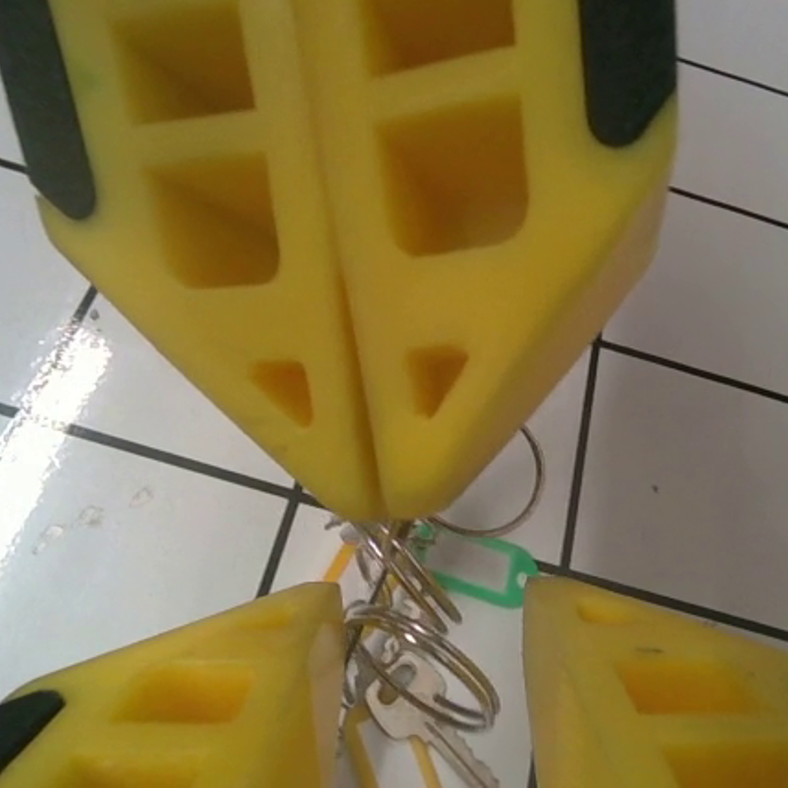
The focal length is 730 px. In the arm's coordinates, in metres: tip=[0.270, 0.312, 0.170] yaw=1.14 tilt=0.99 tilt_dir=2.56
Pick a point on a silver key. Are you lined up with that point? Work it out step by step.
Silver key: pixel (407, 717)
Where the gripper would land if it went straight down: (325, 706)
Gap right in the image ≈ 0.027 m
Gap up in the image ≈ -0.003 m
Image right, in the arm's axes = (cos(yaw), sin(yaw)) = (cos(1.14), sin(1.14)) = (0.418, 0.909)
Image up, in the arm's axes = (-sin(yaw), cos(yaw)) = (-0.909, 0.418)
Move = gap right * image right + gap up * image up = 0.027 * (0.418, 0.909) + (-0.003) * (-0.909, 0.418) = (0.014, 0.023) m
Goal = tip + move = (0.270, 0.312) + (0.014, 0.023) = (0.284, 0.335) m
Length of the move = sqrt(0.014^2 + 0.023^2) = 0.027 m
Lined up (within 0.02 m)? 0.027 >= 0.02, so no
